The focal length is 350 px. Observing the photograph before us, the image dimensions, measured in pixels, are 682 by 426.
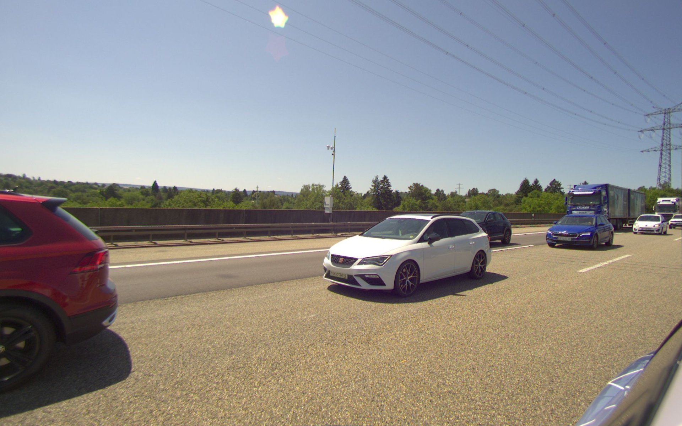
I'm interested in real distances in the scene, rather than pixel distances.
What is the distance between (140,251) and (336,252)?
28.4ft

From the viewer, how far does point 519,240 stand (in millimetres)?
18333

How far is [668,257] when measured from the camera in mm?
11838

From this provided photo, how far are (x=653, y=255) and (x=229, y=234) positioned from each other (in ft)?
55.9

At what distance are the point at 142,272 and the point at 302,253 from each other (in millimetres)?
5037

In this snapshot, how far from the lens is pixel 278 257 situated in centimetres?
1080

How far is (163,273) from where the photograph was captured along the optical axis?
7.93 meters

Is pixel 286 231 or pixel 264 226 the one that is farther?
pixel 286 231

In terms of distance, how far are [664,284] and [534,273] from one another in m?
2.38

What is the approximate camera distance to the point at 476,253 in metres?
7.73

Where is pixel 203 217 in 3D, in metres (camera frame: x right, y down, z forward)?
(-6.08, 0.37, 16.14)

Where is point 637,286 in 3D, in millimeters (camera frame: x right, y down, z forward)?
(6110, 1511, 7158)

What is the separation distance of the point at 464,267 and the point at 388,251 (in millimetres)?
2309

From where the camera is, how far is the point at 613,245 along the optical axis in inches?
639

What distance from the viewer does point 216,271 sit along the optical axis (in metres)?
8.44

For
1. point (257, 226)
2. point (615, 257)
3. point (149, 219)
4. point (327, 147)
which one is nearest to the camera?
point (615, 257)

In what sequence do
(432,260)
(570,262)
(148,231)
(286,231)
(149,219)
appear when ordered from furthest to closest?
1. (286,231)
2. (149,219)
3. (148,231)
4. (570,262)
5. (432,260)

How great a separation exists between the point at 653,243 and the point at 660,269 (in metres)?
10.4

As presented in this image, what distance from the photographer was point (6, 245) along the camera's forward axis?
115 inches

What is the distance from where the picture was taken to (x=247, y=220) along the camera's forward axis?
17551 millimetres

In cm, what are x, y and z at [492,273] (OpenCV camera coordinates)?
(381, 150, 859)

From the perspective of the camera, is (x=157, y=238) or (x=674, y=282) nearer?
(x=674, y=282)

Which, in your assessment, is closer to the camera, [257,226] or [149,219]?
[149,219]
